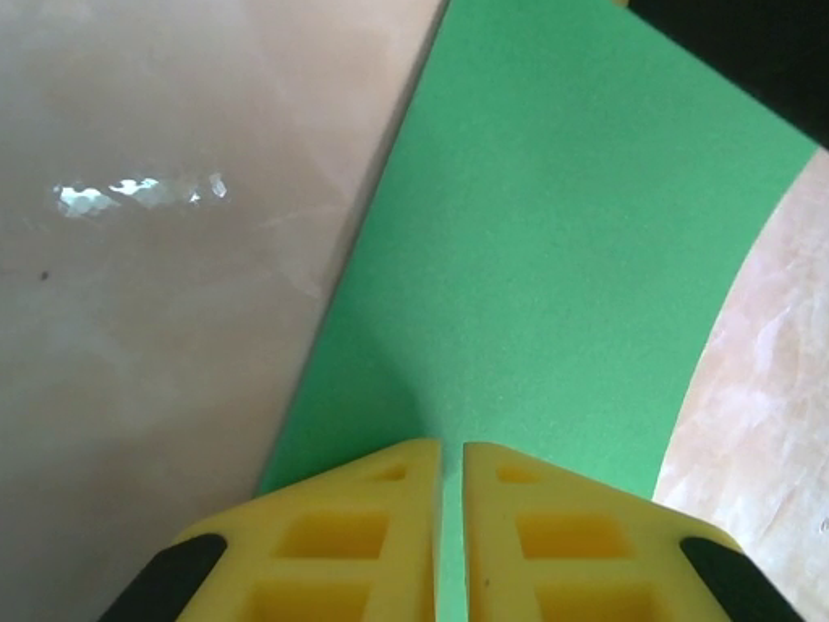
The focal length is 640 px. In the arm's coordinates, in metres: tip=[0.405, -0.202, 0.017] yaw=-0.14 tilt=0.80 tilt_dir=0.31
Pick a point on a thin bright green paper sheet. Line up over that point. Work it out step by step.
Thin bright green paper sheet: at (580, 188)
Spot straight below the gripper: (432, 461)
Gap right in the picture ≈ 0.033 m
Gap up in the picture ≈ 0.040 m
Picture right, in the arm's axes = (cos(yaw), sin(yaw)) = (cos(-0.14), sin(-0.14)) = (0.990, -0.140)
Picture up, in the arm's axes = (-sin(yaw), cos(yaw)) = (0.140, 0.990)
Move = gap right · picture right + gap up · picture up = 0.033 · (0.990, -0.140) + 0.040 · (0.140, 0.990) = (0.038, 0.035) m
Goal = tip + move = (0.405, -0.202) + (0.038, 0.035) = (0.443, -0.167) m
Distance to move = √(0.038² + 0.035²) = 0.052 m
Already lined up (within 0.02 m)? 0.052 ≥ 0.02, so no
